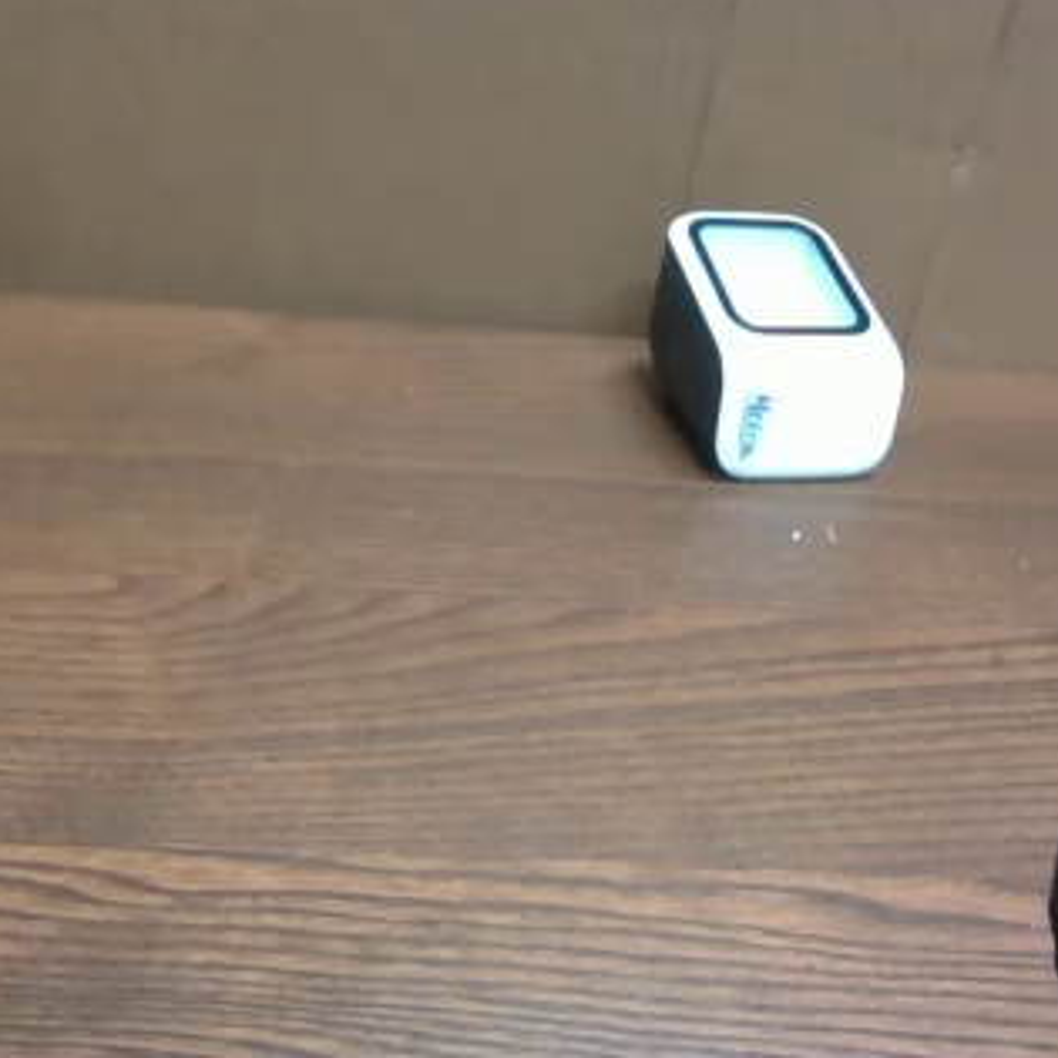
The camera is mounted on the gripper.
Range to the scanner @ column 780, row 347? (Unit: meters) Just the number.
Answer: 0.477
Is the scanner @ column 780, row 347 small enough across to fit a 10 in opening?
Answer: yep
